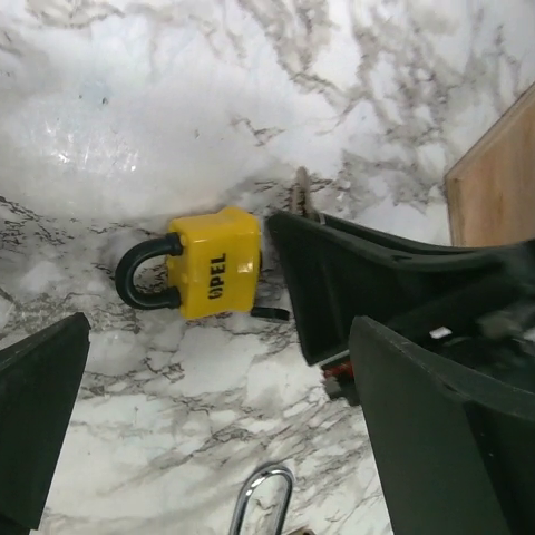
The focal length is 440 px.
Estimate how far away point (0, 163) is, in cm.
15.4
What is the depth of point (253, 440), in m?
0.288
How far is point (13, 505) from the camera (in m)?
0.101
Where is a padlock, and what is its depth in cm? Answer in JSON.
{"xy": [212, 263], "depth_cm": 18.9}
